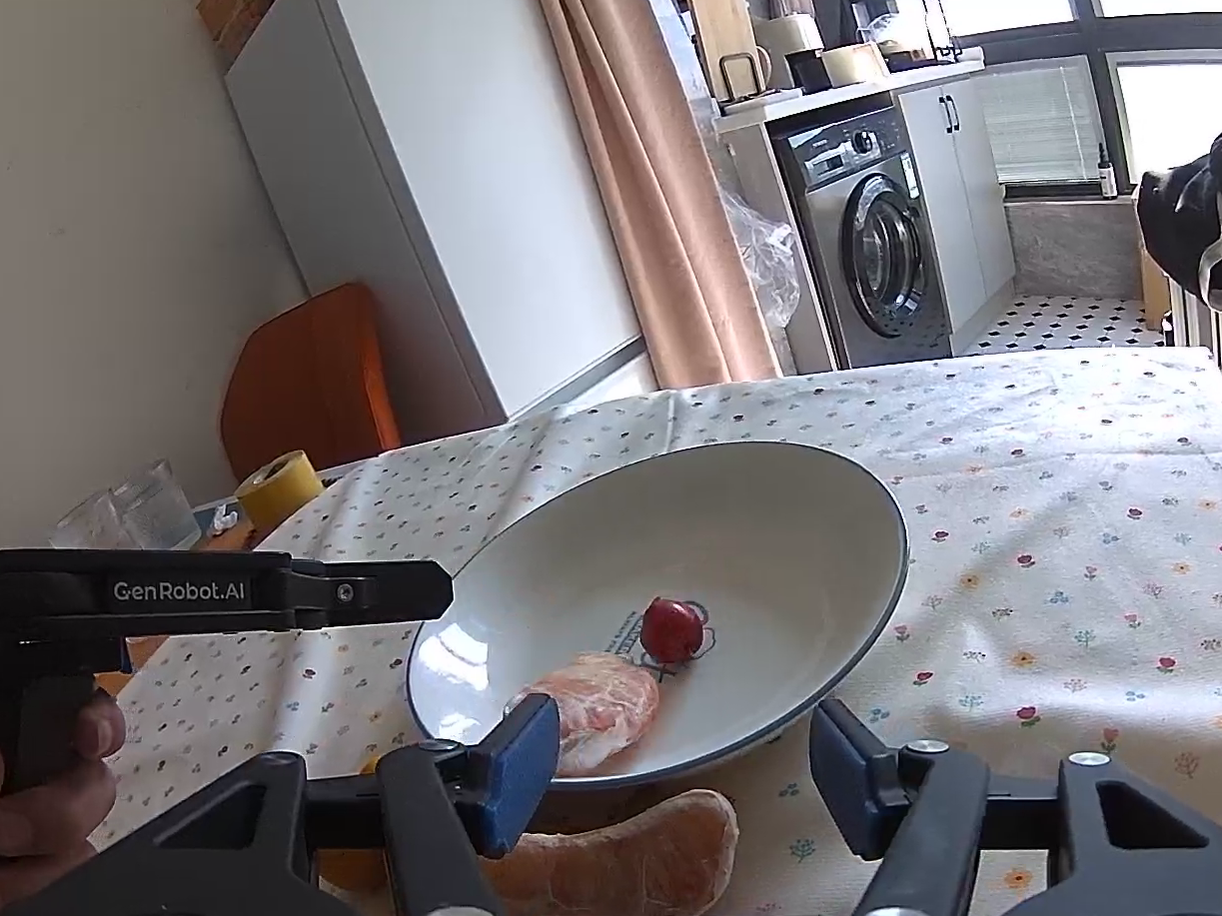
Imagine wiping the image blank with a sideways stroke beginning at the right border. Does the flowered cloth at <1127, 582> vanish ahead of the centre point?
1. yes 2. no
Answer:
1. yes
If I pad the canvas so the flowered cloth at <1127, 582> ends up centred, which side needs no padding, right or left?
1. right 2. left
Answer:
2. left
